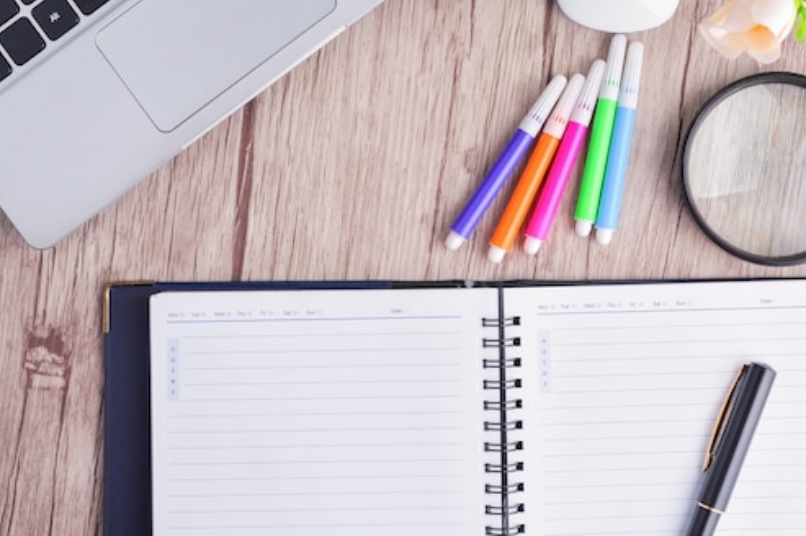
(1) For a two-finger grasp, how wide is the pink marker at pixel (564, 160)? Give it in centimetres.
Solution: 0.9 centimetres
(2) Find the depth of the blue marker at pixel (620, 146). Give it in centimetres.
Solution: 67.9 centimetres
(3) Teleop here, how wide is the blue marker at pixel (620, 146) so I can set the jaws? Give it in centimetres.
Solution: 0.9 centimetres
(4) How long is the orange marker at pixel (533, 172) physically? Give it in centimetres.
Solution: 9.4 centimetres
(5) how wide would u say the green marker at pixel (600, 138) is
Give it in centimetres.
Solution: 0.9 centimetres
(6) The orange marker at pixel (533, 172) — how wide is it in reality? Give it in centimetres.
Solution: 1.0 centimetres
